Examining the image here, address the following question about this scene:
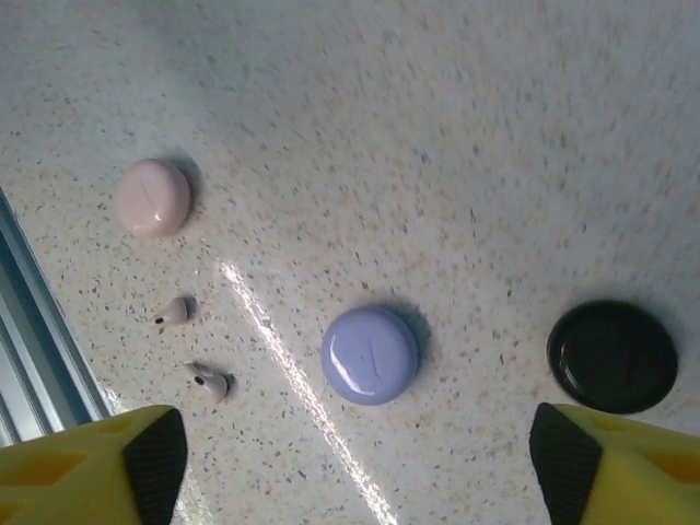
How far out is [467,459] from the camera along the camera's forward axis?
0.687ft

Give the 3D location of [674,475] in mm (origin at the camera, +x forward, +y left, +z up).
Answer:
(69, -52, -34)

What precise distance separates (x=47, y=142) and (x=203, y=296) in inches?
7.11

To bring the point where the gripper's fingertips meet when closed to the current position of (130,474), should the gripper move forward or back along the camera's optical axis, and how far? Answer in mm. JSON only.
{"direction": "back", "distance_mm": 21}

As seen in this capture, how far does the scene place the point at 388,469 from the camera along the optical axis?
22.1cm

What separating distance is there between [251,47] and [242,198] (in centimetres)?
9.4

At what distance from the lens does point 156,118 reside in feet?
0.925

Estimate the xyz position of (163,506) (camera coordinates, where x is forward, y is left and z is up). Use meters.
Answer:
(0.084, 0.037, -0.048)

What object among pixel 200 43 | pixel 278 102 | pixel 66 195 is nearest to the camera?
pixel 278 102

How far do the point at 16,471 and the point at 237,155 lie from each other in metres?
0.219

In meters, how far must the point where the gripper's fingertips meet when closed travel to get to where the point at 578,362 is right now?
0.130

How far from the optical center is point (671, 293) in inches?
7.37

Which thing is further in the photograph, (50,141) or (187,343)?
(50,141)

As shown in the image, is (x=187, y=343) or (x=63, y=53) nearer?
(x=187, y=343)

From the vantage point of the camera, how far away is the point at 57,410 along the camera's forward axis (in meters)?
0.296

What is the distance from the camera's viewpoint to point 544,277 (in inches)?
8.02

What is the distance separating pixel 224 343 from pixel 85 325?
11.2 centimetres

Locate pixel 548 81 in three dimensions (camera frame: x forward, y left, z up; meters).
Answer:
(0.208, -0.097, 0.091)

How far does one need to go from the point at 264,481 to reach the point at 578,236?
0.694 ft

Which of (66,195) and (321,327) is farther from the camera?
(66,195)

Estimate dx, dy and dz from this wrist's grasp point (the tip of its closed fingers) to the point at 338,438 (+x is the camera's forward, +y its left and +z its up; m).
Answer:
(0.137, 0.008, -0.058)

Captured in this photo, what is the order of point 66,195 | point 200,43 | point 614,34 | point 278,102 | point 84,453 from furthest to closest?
1. point 66,195
2. point 200,43
3. point 278,102
4. point 614,34
5. point 84,453

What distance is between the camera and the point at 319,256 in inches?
9.44

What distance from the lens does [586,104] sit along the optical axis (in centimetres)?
20.2

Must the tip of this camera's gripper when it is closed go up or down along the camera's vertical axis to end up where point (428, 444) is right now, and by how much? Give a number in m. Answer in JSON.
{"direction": "down", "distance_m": 0.055}

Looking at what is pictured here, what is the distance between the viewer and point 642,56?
19.6 centimetres

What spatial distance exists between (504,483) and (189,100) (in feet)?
0.937
